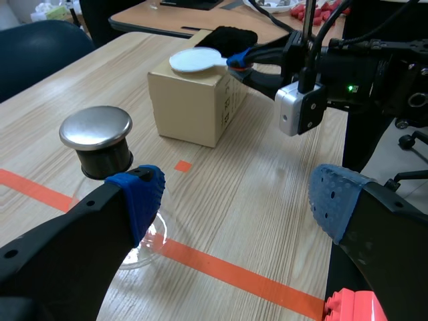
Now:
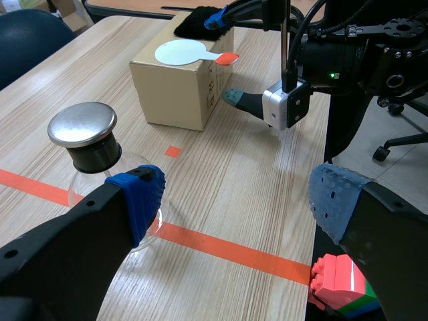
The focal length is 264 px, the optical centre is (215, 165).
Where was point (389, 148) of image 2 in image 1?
[399, 182]
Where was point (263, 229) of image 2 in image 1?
[274, 255]
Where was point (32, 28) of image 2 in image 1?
[56, 38]
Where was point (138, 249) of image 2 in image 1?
[139, 265]
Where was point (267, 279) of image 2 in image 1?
[276, 311]
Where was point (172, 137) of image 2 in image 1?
[183, 151]
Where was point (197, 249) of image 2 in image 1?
[202, 270]
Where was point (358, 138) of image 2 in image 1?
[368, 168]
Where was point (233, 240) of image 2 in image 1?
[240, 264]
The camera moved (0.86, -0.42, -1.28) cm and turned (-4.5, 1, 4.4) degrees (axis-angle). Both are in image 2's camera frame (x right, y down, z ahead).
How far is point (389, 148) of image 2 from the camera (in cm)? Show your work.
In image 1: (399, 182)
Lens distortion: small
With the camera's turn undone = (399, 182) rotated by (4.5, -1, -4.4) degrees = (392, 147)
Disparity in x = 392 − 389 = 3 px, too small to triangulate
Depth by eye ≈ 131.5 cm
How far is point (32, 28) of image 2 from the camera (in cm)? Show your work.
In image 1: (56, 38)
Lens distortion: small
With the camera's turn undone = (56, 38) rotated by (4.5, -1, -4.4) degrees = (32, 23)
Disparity in y = 23 − 28 = -5 px, too small to triangulate
Depth by eye ≈ 57.1 cm
